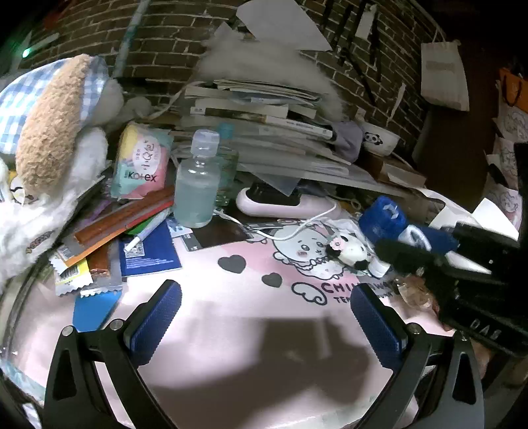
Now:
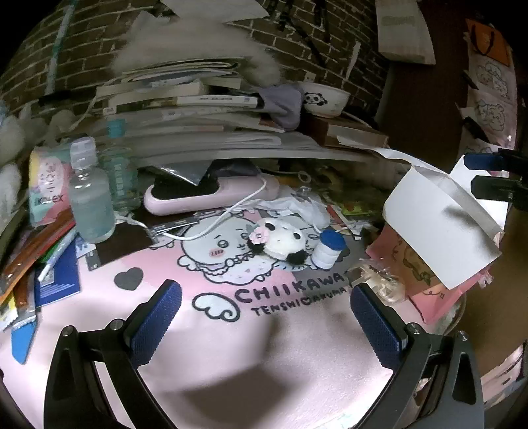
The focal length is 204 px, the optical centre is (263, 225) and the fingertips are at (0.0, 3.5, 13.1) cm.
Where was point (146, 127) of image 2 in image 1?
[241, 136]
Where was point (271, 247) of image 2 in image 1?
[345, 254]
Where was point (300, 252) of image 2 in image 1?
[363, 261]
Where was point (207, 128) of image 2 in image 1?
[292, 149]
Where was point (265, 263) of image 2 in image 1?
[337, 267]
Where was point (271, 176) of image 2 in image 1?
[333, 199]
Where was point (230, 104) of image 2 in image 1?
[311, 132]
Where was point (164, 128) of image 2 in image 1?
[257, 141]
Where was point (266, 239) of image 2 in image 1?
[343, 247]
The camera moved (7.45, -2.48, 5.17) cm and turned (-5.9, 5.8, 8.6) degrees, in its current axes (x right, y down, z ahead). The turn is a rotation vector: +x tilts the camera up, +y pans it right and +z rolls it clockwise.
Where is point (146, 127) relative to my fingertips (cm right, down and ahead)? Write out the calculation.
Same point in image 1: (241, 136)
Lens distortion: too large to triangulate
Estimated depth ≈ 22.0 cm
Right of the camera ≈ -15.9 cm
Down from the camera ≈ -13.3 cm
From the fingertips = (right, down, depth) - fingertips = (-15.9, -13.3, 22.0) - (0.0, 3.5, 13.1) = (-15.9, -16.8, 8.9) cm
If I closed now, would that point be between the fingertips? no
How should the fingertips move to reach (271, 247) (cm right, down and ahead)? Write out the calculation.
Same point in image 1: (345, 254)
Lens distortion: too large to triangulate
Estimated depth ≈ 20.0 cm
Right of the camera = (x - centre x) · depth / focal length = (271 - 263) · 20.0 / 204 = 0.8 cm
Down from the camera = (y - centre y) · depth / focal length = (247 - 225) · 20.0 / 204 = 2.2 cm
From the fingertips = (right, down, depth) - fingertips = (0.8, 2.2, 20.0) - (0.0, 3.5, 13.1) = (0.8, -1.3, 6.9) cm
If I closed now, would that point be between the fingertips? no
